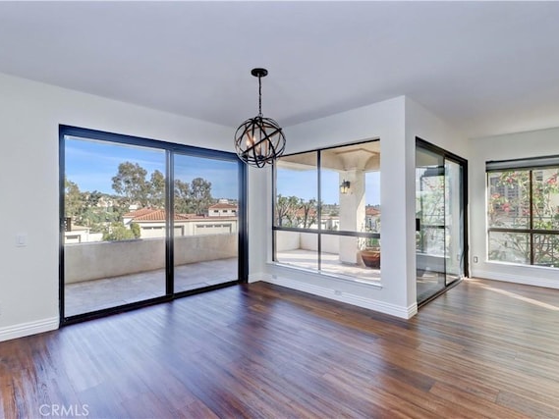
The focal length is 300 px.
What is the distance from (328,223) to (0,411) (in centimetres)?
382

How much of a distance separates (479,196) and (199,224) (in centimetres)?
509

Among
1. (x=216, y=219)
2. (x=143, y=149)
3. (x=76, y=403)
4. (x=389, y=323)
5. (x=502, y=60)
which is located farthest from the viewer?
(x=216, y=219)

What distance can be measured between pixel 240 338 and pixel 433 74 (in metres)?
3.29

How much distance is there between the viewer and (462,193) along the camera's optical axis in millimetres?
5579

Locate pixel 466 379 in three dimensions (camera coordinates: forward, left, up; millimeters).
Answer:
(2307, -1441, -1312)

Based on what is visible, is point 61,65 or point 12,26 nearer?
point 12,26

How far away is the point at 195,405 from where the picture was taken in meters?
2.02

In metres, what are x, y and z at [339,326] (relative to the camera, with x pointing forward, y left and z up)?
(3.33, -0.67, -1.30)

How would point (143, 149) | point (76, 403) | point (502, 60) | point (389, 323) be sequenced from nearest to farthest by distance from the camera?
point (76, 403)
point (502, 60)
point (389, 323)
point (143, 149)

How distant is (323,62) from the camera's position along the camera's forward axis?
108 inches

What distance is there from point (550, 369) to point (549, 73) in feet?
8.93

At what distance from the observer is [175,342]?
2.92 metres

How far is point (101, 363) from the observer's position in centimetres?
254

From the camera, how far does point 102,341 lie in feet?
9.65

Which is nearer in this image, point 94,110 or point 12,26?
point 12,26

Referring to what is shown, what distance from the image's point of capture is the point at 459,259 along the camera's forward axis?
5.48m

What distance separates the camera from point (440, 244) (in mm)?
4707

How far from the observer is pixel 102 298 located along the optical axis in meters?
3.79

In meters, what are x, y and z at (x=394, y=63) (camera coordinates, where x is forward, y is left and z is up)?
(2.75, -1.06, 1.35)

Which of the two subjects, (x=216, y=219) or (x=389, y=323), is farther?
(x=216, y=219)

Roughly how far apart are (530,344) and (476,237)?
3171mm

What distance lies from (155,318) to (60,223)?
1533 millimetres
